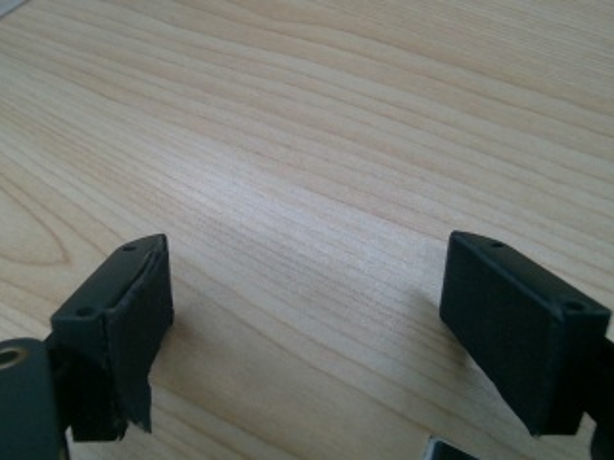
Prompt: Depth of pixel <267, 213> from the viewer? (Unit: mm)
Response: I'd estimate 125 millimeters.

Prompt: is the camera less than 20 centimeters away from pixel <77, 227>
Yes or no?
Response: Yes

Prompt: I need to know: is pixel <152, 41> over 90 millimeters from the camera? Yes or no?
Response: Yes

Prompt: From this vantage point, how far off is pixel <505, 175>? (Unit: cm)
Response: 13.7 centimeters, roughly.

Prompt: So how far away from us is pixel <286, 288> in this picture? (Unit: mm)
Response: Somewhere near 114 millimeters.

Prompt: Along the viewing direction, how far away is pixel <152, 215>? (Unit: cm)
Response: Depth: 12.2 centimeters.

